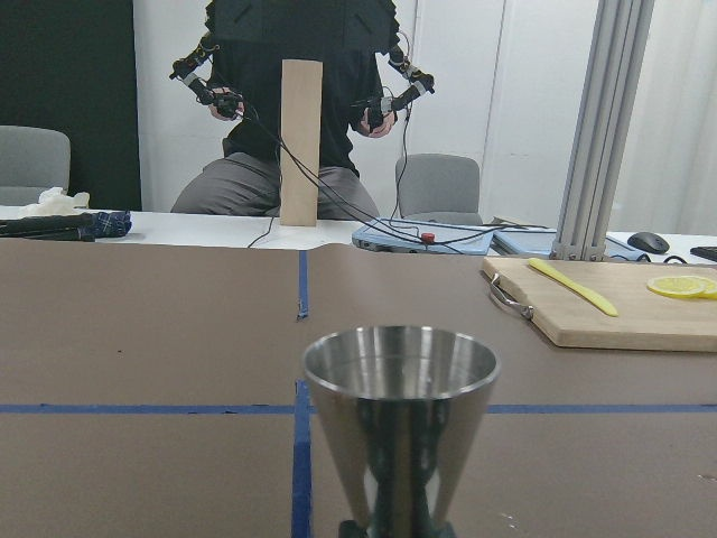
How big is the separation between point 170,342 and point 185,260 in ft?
0.770

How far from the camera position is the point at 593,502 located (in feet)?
0.929

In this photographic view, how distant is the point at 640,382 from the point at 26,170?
7.910ft

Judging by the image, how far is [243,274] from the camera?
618mm

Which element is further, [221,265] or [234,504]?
[221,265]

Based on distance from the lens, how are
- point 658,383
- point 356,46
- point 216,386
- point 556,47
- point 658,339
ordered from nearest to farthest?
point 216,386 < point 658,383 < point 658,339 < point 356,46 < point 556,47

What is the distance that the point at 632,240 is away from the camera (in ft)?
4.447

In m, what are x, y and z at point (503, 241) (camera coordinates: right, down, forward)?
(0.330, -0.070, 1.191)

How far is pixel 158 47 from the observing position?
89.80 inches

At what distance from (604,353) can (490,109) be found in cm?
233.3

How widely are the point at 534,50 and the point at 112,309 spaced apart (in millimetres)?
2553

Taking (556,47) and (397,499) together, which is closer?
(397,499)

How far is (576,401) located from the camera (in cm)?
38.4

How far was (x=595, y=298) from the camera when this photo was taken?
1.793 feet

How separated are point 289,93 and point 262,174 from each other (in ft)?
1.299

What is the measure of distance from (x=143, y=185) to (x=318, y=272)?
82.46 inches

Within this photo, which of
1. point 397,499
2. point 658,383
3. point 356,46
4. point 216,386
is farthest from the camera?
point 356,46

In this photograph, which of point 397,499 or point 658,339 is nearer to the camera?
point 397,499

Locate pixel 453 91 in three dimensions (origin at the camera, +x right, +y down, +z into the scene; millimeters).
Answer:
(459, -881, 2541)

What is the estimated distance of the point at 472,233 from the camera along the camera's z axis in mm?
1216

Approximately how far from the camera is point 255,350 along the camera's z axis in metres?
0.432

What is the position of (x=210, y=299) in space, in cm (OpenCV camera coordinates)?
(-15.2, 2.8, 53.3)

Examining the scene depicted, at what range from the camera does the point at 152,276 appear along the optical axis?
23.20 inches
